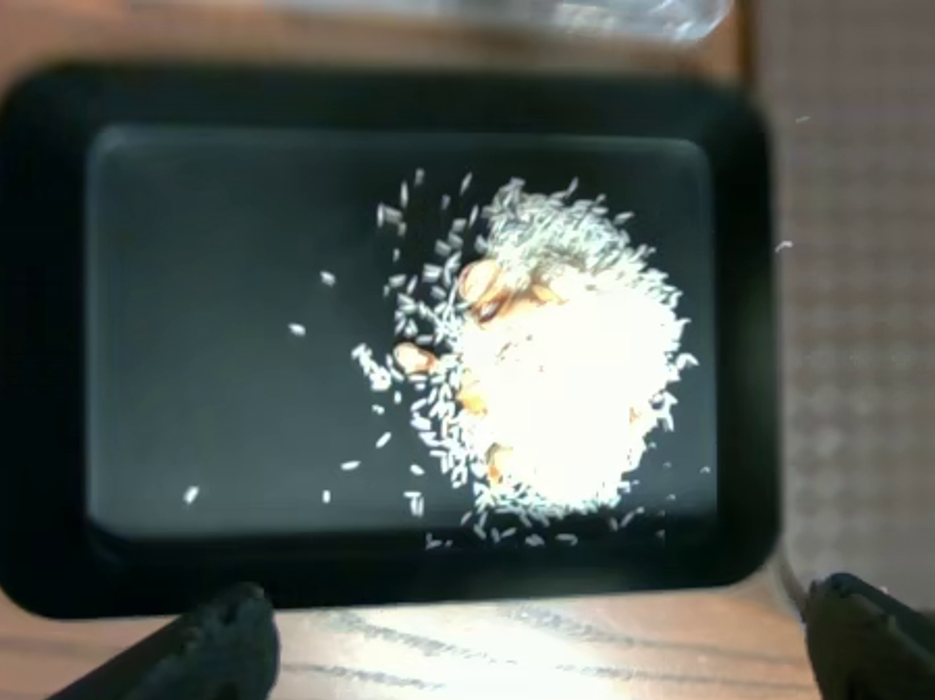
Operator: Looking down the gripper's axis, how far ahead of the tips is the black tray near [52, 416]? Tell me briefly.
Robot: 13.7 centimetres or so.
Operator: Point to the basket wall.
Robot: I can't tell, because I don't see any basket wall.
